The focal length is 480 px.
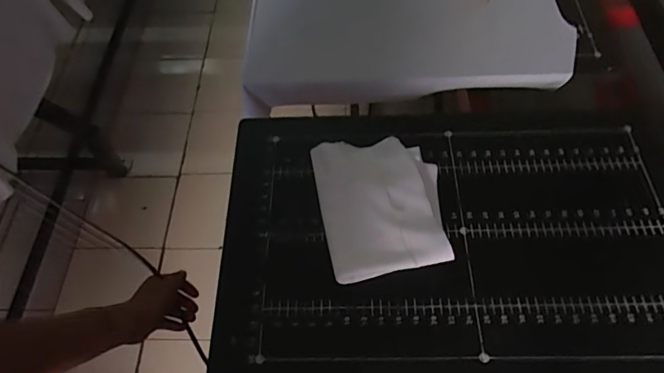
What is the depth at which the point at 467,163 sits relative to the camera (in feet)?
2.20

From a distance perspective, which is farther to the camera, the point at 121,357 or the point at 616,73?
the point at 121,357

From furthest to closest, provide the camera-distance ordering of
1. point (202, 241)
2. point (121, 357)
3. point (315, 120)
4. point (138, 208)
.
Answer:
point (138, 208) > point (202, 241) > point (121, 357) > point (315, 120)

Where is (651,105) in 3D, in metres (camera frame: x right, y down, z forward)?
(0.468, -0.118, 0.715)

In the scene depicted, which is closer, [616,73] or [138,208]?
[616,73]

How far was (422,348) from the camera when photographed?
531 millimetres

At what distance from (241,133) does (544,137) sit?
443 mm

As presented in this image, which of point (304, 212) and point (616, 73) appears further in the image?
point (616, 73)

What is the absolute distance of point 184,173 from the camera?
1889mm

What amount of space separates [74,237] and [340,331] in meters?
1.43

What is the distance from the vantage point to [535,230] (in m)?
0.61

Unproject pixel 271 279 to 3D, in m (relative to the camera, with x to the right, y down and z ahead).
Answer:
(-0.076, 0.116, 0.587)

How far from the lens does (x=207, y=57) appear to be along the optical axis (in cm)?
240.7

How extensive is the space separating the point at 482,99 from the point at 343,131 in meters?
0.24

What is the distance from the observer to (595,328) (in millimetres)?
535

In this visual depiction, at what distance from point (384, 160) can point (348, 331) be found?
228 mm

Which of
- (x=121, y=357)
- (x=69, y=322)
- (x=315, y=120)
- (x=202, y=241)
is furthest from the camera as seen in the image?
(x=202, y=241)

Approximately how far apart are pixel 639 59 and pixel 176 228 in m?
1.47

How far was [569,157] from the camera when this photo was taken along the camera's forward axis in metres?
0.67

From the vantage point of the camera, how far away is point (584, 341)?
0.53m

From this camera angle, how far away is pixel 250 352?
537 millimetres

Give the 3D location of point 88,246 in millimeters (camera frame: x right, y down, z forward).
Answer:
(-877, 217, 1690)

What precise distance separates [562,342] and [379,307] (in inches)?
8.10
